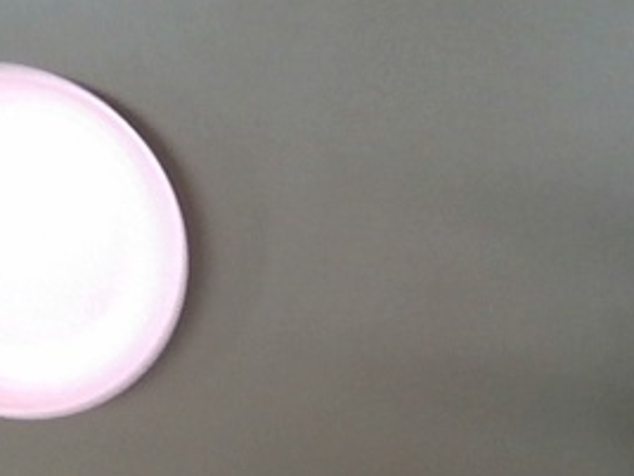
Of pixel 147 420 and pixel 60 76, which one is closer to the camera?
pixel 60 76

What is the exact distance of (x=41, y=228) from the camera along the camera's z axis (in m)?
0.522

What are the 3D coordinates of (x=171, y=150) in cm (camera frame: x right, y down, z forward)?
(-8.2, -4.8, 51.9)

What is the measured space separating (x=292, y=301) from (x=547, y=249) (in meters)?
0.149

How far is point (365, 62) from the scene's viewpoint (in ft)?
1.677

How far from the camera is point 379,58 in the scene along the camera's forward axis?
51.1cm

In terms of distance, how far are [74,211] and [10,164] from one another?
0.143 feet

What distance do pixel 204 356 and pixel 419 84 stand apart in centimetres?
19.9

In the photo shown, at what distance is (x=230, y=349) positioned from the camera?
0.541 metres

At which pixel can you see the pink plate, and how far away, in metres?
[10,240], 0.523 metres

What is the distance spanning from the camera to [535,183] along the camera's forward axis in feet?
1.720

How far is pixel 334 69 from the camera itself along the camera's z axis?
51.2 cm

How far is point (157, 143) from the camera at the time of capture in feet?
1.702

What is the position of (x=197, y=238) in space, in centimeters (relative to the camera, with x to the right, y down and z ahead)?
(-6.9, 0.1, 52.8)

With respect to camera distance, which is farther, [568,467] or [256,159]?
[568,467]

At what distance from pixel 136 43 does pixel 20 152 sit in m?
0.089

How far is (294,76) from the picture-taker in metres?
0.512

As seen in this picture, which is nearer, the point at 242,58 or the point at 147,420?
the point at 242,58
